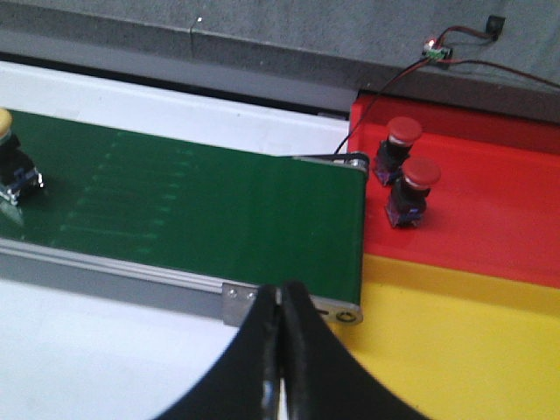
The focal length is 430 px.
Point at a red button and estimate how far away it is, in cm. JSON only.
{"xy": [405, 129], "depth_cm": 47.0}
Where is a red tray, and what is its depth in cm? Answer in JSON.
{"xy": [491, 223], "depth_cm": 49.2}
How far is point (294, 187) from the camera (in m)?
0.412
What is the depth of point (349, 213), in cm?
39.6
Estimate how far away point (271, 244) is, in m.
0.368
